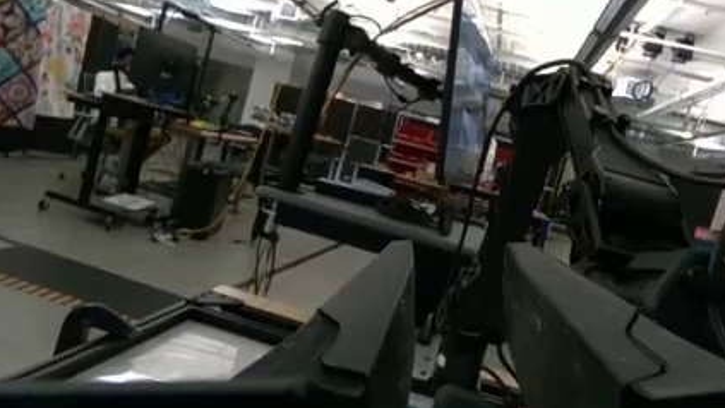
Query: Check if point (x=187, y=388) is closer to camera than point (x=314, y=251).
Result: yes
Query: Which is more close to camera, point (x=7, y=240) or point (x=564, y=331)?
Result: point (x=564, y=331)
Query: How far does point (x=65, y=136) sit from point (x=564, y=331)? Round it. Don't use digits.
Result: six hundred seventy-four centimetres
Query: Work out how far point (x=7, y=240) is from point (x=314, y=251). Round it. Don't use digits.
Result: two hundred sixteen centimetres
